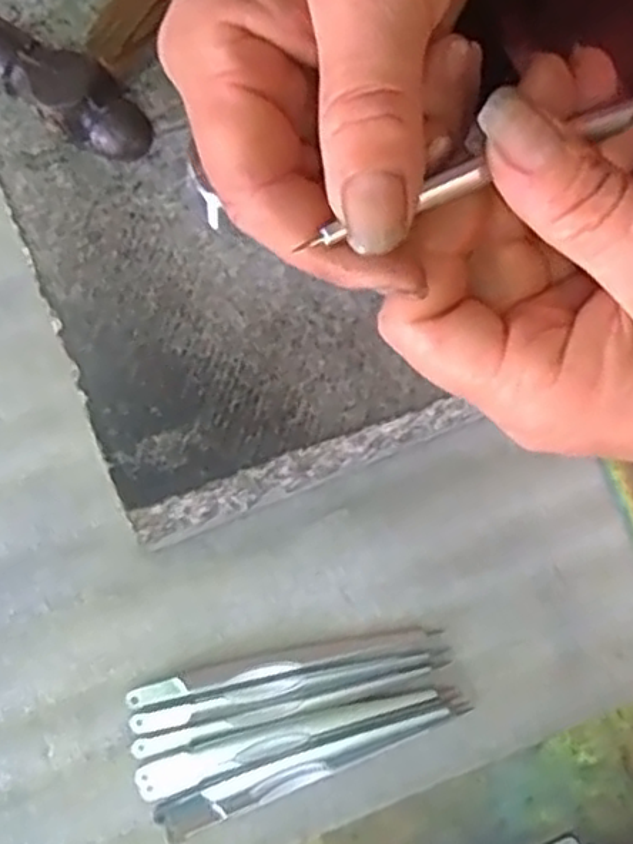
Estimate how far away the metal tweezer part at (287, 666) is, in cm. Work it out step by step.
Edge pixels: (125, 698), (438, 632)
Physical size ≈ 11.0 cm
Size in the image = √((438 - 125)² + (698 - 632)²) = 320 px
Focal length ≈ 880 px
Distance = focal length · physical size / size in the image = 880 · 11.0 / 320 = 30.2 cm
